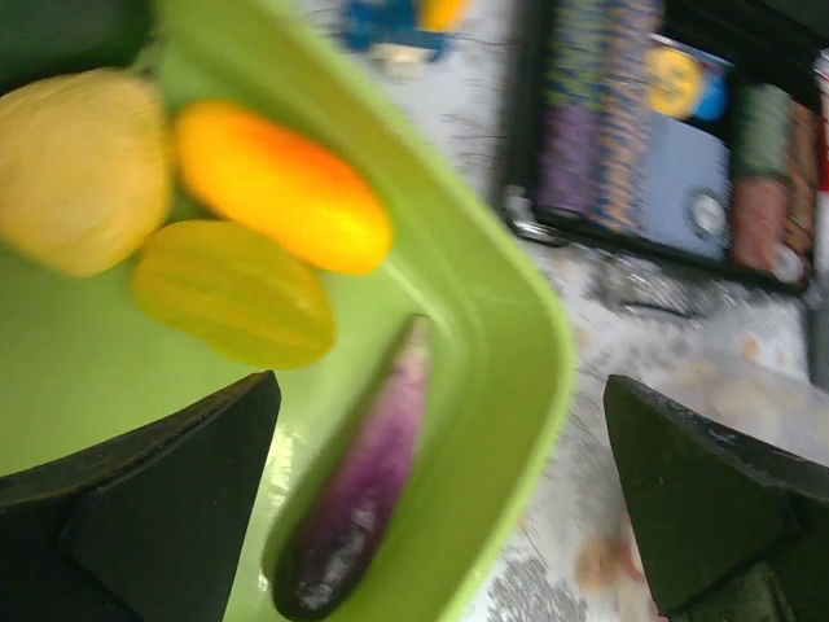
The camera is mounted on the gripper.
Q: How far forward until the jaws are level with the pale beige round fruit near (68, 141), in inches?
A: 4.0
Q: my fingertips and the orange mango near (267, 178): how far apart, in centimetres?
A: 15.3
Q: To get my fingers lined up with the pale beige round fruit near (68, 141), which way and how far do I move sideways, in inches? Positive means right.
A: -5.5
